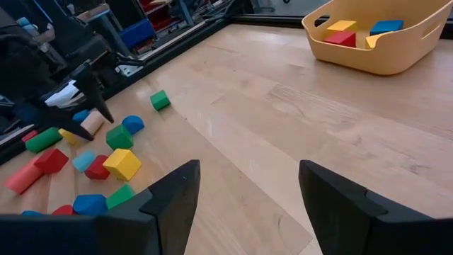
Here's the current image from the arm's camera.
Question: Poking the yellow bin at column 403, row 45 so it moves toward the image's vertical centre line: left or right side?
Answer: Right.

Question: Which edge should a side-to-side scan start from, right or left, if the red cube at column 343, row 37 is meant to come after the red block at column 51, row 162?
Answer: Left.

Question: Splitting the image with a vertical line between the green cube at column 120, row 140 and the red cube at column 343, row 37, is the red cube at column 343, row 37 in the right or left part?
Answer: Right.

